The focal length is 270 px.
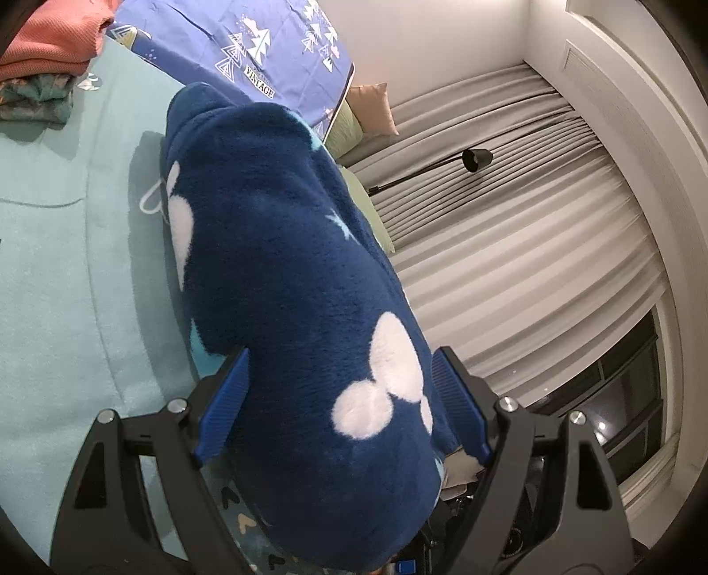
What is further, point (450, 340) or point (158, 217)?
point (450, 340)

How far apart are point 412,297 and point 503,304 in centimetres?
49.7

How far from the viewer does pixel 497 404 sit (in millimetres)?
68

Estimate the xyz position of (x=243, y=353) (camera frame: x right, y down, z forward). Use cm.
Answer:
(-4.1, 3.1, 10.6)

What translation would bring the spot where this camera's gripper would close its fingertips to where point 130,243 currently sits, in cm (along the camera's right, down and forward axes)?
(-13.6, -5.8, 0.5)

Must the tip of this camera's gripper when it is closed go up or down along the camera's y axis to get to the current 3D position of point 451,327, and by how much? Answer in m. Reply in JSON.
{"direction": "down", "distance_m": 0.215}

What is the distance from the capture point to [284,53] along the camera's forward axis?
68.8 cm

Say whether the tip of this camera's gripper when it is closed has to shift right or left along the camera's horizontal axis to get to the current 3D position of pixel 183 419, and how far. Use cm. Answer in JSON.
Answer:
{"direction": "left", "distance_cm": 5.0}

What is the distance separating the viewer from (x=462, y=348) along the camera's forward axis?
4.200 ft

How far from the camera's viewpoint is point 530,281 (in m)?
1.19

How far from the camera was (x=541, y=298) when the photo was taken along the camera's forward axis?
1.16 meters

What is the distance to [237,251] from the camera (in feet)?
0.40

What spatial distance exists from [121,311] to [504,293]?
58.50 inches

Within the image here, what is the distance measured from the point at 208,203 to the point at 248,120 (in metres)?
0.06

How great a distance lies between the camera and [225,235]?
4.82 inches

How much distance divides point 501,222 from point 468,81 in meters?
1.04

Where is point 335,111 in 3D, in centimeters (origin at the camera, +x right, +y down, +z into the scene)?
(-3.2, -77.4, 109.1)

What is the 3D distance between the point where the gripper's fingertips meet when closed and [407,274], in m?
1.33

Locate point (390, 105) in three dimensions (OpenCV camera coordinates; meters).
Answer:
(0.319, -1.133, 1.499)

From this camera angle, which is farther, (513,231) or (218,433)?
(513,231)

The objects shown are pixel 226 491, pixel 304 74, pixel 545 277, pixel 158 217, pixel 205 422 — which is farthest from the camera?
pixel 545 277

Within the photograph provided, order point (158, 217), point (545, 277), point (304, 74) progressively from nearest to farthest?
point (158, 217), point (304, 74), point (545, 277)

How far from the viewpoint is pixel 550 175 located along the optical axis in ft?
3.83

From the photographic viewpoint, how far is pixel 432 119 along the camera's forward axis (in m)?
1.41

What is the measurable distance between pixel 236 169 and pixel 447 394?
0.15 meters
